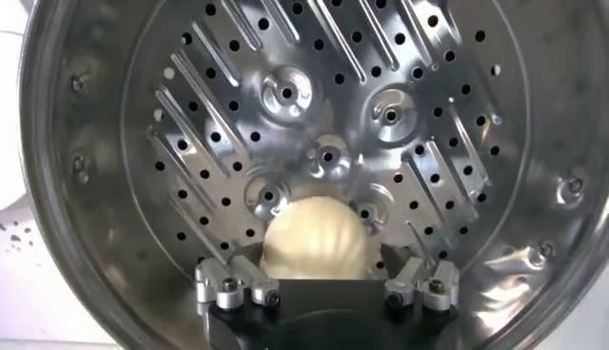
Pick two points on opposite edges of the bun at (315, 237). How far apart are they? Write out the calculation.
Real size ≈ 7.5 cm
Opposite edges: (265, 237), (367, 237)
Size in the image = 367 − 265 = 102 px
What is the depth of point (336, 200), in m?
0.228
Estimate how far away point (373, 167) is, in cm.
22.6
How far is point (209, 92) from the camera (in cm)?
20.9
